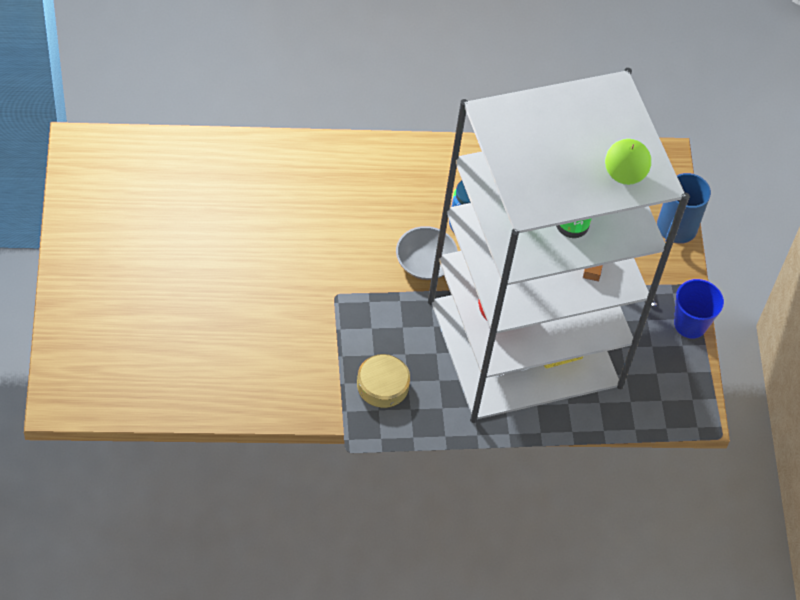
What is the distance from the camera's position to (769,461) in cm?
390.8

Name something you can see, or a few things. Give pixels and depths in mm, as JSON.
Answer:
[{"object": "cup", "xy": [696, 307], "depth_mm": 3289}, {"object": "mug", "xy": [692, 210], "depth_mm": 3292}]

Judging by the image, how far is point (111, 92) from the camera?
4281 millimetres

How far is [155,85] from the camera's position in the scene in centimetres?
430.0

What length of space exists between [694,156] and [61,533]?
5.316 ft

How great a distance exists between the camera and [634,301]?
9.766 feet

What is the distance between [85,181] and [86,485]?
70.1 cm

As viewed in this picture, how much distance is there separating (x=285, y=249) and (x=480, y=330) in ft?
1.361

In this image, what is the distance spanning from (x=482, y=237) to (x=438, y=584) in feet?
3.096

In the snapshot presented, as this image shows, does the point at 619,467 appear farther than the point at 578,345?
Yes

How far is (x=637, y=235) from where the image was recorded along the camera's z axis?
287.7 cm

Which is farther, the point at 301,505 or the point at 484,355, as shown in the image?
the point at 301,505

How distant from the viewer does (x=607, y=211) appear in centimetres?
273.1

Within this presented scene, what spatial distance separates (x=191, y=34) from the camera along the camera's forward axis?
4386 mm

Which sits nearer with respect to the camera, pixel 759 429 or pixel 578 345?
pixel 578 345

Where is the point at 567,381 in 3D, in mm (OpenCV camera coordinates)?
(275, 134, 3201)

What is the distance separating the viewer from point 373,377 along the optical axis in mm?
3144

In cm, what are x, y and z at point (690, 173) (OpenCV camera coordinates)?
(49.6, -21.6, 332.3)
